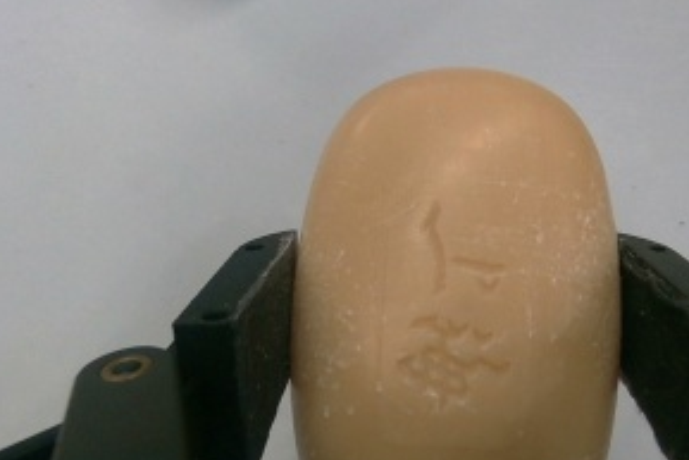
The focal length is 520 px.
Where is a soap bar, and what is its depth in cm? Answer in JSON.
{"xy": [456, 299], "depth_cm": 8.2}
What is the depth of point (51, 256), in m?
0.177
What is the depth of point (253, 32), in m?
0.205
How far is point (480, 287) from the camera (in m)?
0.083
